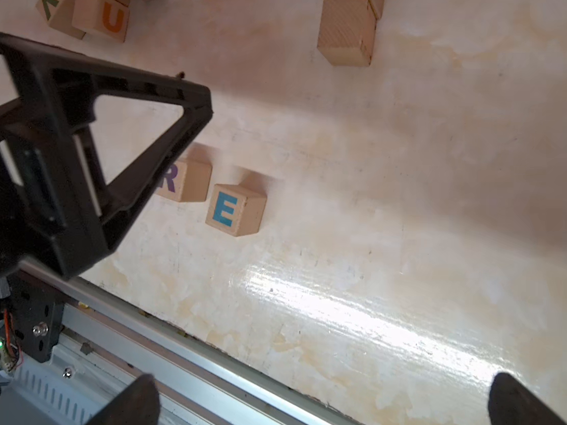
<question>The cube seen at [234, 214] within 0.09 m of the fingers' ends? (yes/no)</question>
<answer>No.</answer>
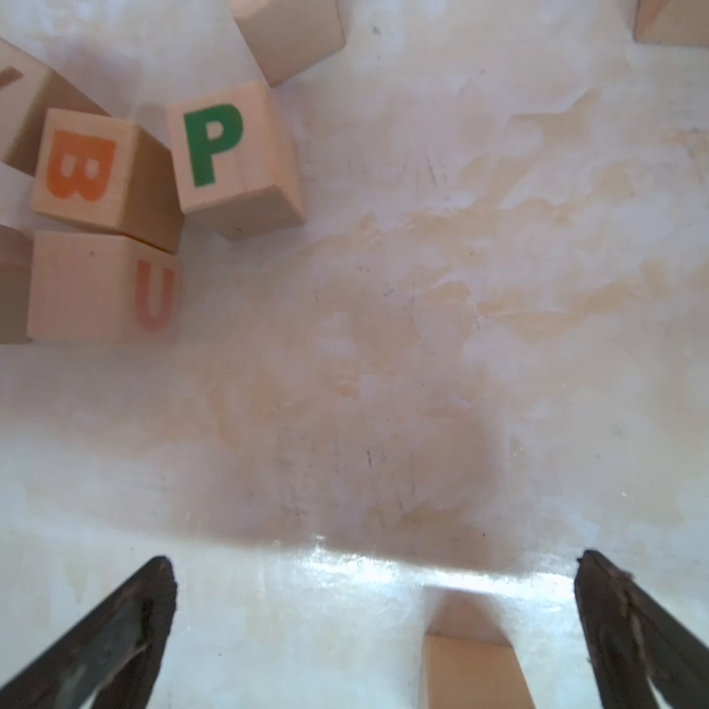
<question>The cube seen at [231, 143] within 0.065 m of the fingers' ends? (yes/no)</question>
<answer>No.</answer>
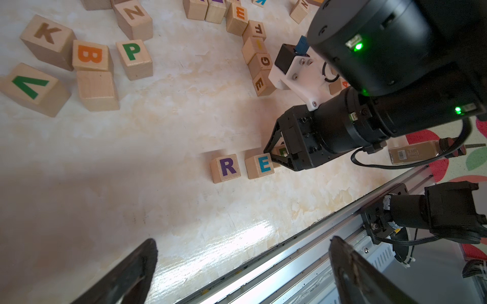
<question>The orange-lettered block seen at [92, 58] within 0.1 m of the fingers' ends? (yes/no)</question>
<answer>No.</answer>
